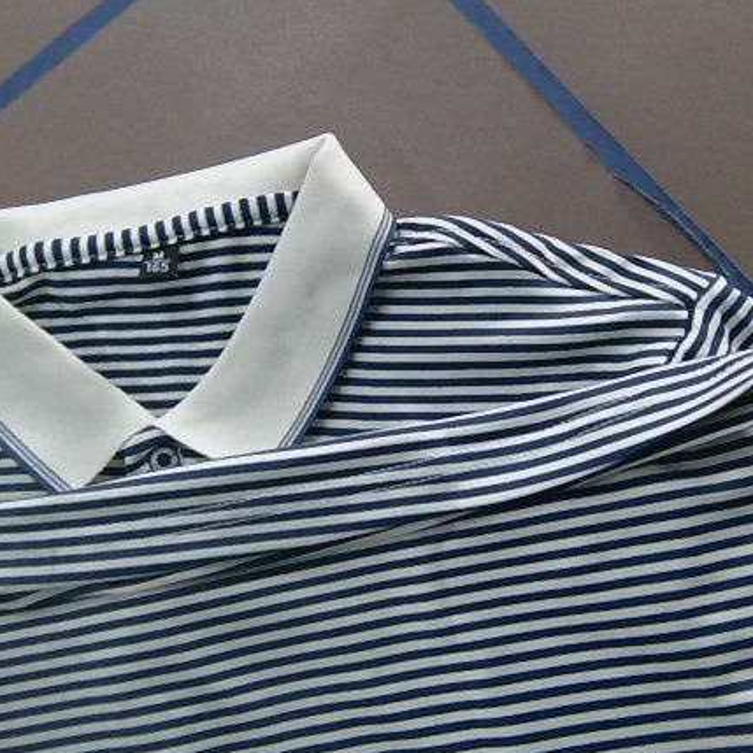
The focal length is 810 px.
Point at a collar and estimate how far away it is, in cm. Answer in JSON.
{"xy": [50, 408], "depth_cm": 30.1}
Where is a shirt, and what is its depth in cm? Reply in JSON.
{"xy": [279, 495], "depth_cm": 28.5}
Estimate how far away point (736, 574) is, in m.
0.273
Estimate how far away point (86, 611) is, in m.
0.292
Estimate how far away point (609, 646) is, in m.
0.274
